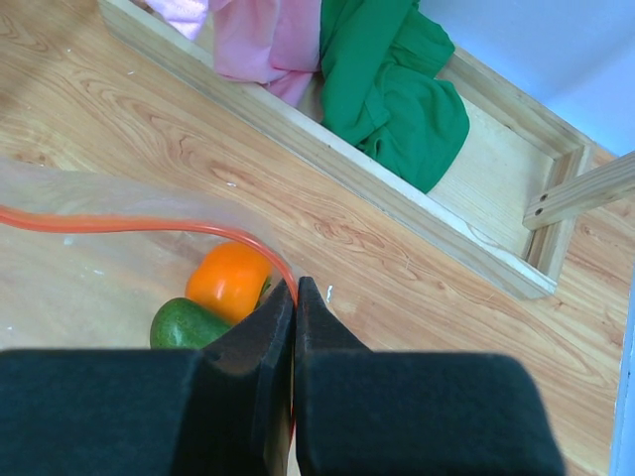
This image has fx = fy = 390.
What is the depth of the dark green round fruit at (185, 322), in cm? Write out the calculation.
Real size: about 5.0 cm
Opposite edges: (152, 322), (227, 324)
Size in the image = sqrt((227 - 152)^2 + (324 - 322)^2) = 75 px
Distance = focal length * real size / size in the image = 390 * 5.0 / 75 = 26.0 cm
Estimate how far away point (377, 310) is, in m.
0.412
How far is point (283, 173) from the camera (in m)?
0.428
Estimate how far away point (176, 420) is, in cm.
3.0
